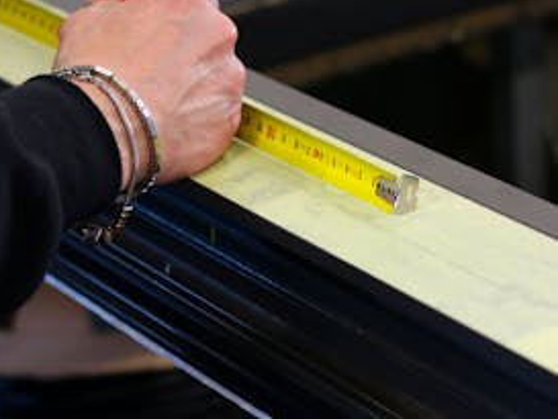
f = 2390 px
1. How much does the beaded bracelet located at (x=148, y=125) measure along its longest side? Answer in meters. Reply in plain English.
Approximately 0.1 metres.
